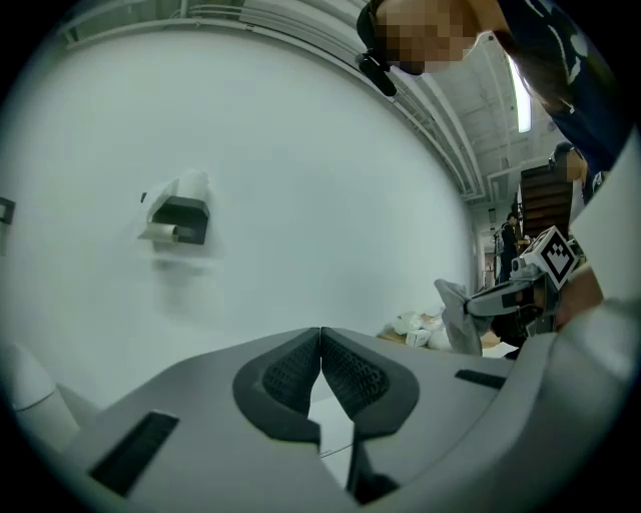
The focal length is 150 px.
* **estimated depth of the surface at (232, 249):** 16.8 in
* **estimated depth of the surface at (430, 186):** 49.2 in
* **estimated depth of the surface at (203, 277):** 14.9 in
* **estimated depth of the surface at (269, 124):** 20.2 in
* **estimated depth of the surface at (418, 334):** 21.9 in
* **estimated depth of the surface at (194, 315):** 13.9 in
